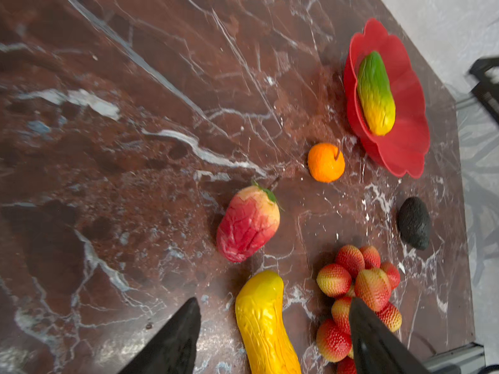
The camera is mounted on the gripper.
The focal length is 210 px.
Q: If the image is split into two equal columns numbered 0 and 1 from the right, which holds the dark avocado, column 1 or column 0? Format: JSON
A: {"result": "column 0"}
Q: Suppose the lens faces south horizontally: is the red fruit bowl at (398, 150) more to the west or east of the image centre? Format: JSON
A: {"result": "west"}
